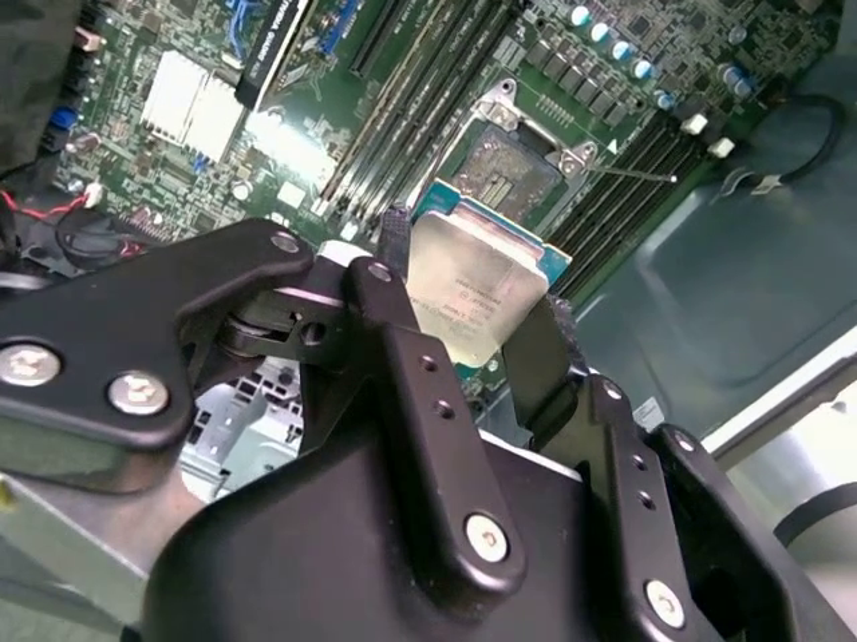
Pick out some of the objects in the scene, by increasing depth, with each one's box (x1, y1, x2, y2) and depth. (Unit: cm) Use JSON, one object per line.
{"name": "black cable", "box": [741, 94, 848, 190], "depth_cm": 23.0}
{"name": "black memory slot", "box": [349, 0, 408, 78], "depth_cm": 26.0}
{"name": "green motherboard", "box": [60, 0, 832, 246], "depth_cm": 27.7}
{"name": "black memory slot", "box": [366, 7, 517, 211], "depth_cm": 28.2}
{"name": "metal CPU socket", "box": [447, 123, 564, 222], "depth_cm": 29.1}
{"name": "black memory slot", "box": [323, 3, 470, 201], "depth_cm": 29.5}
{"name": "black cable", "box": [55, 207, 149, 270], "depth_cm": 31.4}

